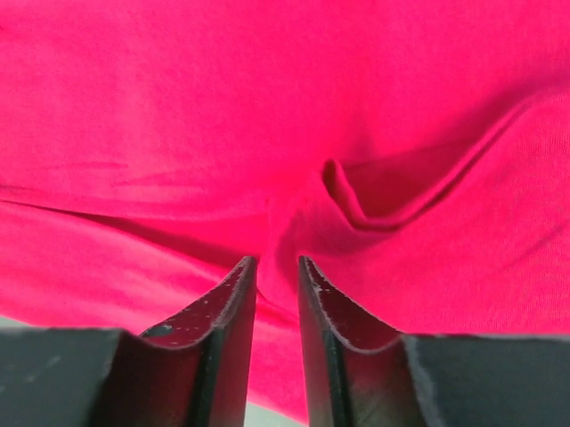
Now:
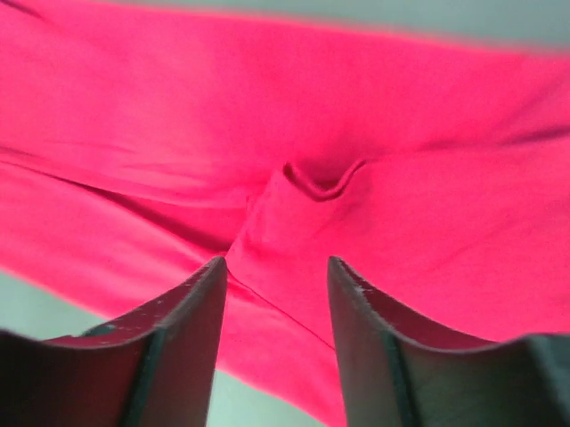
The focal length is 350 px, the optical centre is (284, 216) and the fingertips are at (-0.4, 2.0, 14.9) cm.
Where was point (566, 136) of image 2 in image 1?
out of view
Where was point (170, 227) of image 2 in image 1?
[182, 248]
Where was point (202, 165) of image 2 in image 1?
[206, 169]
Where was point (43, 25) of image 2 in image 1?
[0, 35]
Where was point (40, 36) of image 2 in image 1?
[0, 49]
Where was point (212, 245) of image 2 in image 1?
[231, 262]
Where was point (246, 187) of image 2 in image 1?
[263, 187]
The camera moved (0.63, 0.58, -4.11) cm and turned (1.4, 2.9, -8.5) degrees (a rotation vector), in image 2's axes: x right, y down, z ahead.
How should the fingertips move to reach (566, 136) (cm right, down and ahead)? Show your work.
Match in image 1: out of view, so can't triangulate
Depth by eye ≈ 16.0 cm
Right of the camera ≈ 13.1 cm
Down from the camera ≈ -3.7 cm
Offset = (right, down, depth) − fingertips = (13.1, -3.7, 16.0) − (-0.4, 2.0, 14.9) = (13.5, -5.7, 1.1) cm
Between the fingers? no
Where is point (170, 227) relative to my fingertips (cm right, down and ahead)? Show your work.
Match in image 1: (182, 248)
Lens distortion: small
Corrected for the turn = (182, 248) rotated by (-1.4, -2.9, 8.5) degrees = (158, 240)
Shift in y = 240 − 227 = 13 px
Pixels from centre = 240 − 216 = 24 px
Depth = (focal length × move down − pixels from centre × move ahead) / shift = (350 × 0.58 − 24 × (-4.11)) / 13 = (203 − (-98.64)) / 13 = 301.64 / 13 = 23.2 cm
Right of the camera = (x − centre x) × depth / focal length = (170 − 284) × 23.2 / 350 = -7.6 cm
Down from the camera = (y − centre y) × depth / focal length = (227 − 216) × 23.2 / 350 = 0.7 cm
Offset = (right, down, depth) − fingertips = (-7.6, 0.7, 23.2) − (-0.4, 2.0, 14.9) = (-7.2, -1.3, 8.3) cm
Between the fingers? no
